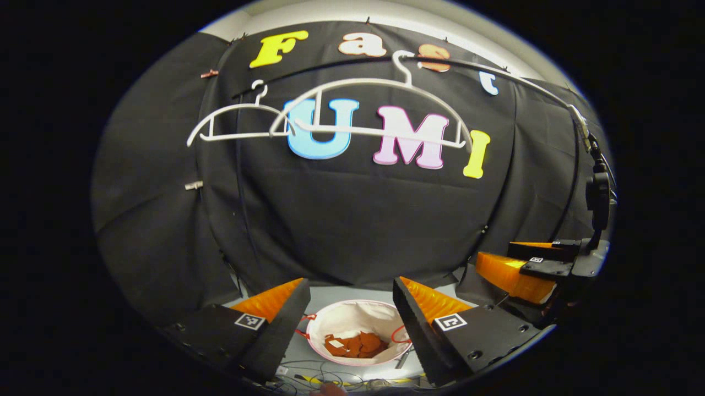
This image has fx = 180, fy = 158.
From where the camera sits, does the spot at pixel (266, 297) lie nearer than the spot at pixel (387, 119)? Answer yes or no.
Yes
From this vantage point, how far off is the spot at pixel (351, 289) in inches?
39.8 in
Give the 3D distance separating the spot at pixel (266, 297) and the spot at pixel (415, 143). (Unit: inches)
30.7 in
